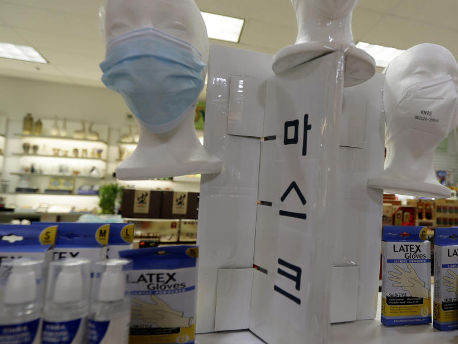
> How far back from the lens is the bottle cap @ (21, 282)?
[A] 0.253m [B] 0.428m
[B]
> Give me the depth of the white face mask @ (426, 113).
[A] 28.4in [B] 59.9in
[A]
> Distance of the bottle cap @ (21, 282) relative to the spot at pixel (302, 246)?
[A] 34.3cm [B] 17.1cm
[A]
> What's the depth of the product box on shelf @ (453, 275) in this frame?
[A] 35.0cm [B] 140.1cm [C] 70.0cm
[C]
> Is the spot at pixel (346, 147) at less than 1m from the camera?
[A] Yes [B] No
[A]
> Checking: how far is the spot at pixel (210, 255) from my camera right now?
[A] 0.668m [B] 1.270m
[A]
